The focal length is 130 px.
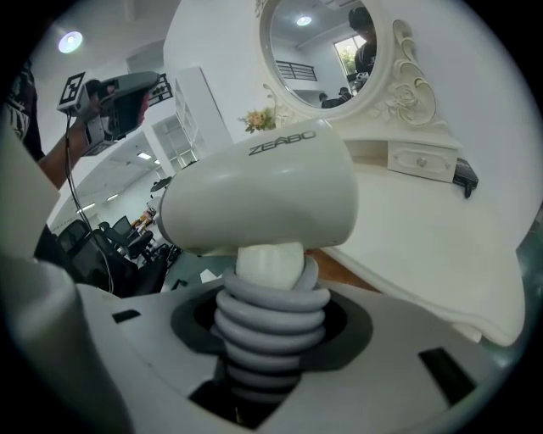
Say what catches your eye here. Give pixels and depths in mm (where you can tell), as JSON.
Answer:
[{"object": "hair dryer", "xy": [264, 198], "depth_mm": 66}, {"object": "grey cord", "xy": [269, 314]}]

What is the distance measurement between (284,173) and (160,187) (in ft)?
8.13

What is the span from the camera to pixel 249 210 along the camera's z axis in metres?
0.07

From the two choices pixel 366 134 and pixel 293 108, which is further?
pixel 293 108

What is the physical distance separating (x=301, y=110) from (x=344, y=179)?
0.58 metres

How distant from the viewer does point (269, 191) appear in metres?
0.07

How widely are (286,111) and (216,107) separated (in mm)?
921

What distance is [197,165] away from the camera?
0.09m

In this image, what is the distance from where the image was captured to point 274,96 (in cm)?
47.3

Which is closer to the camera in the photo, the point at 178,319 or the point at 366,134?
the point at 178,319

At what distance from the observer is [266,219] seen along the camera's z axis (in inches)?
2.75

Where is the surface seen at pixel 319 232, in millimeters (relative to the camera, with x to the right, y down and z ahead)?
(28, 10, 71)

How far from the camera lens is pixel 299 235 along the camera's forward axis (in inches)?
2.89

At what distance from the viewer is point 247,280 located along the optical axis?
2.74 inches

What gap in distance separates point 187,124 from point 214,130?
1.827 feet

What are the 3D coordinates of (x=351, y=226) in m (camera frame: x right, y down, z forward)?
(0.048, 0.007, 0.069)

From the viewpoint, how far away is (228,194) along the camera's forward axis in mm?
70
